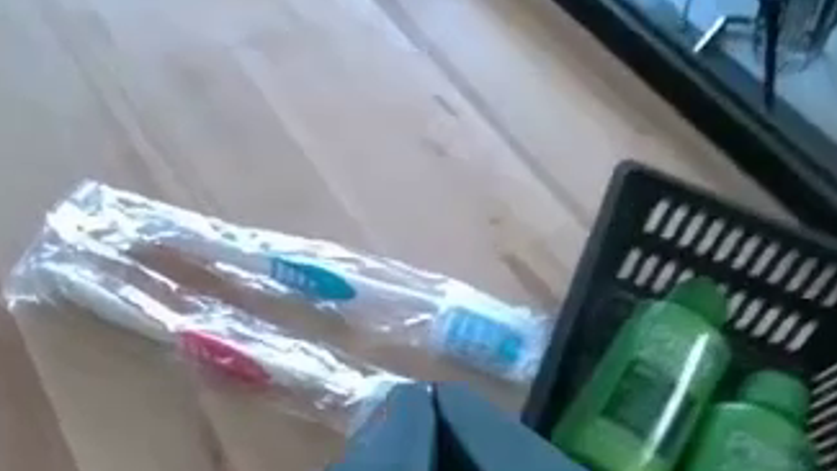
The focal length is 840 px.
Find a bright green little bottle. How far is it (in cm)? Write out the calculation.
Position in the image: (621, 431)
Edges: (607, 347), (702, 409)
Apparent span = sqrt((702 - 607)**2 + (409 - 347)**2) = 113 px
True span ~ 3.7 cm
Distance = focal length * true span / apparent span = 840 * 3.7 / 113 = 27.5 cm
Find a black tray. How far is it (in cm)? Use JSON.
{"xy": [827, 310], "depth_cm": 30.4}
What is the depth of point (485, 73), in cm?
41.5
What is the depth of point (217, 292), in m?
0.307
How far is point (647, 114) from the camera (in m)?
0.412
